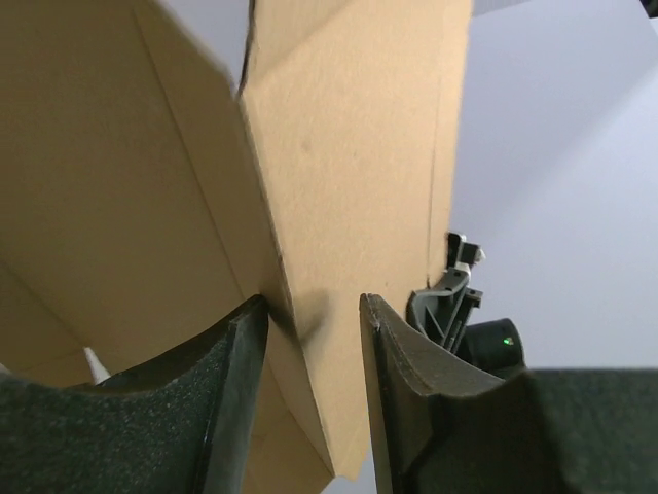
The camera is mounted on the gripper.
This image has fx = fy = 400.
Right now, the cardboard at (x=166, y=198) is 69 mm from the gripper tips.
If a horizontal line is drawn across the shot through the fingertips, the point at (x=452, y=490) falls below it.
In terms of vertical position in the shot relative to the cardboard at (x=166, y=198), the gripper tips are further down.
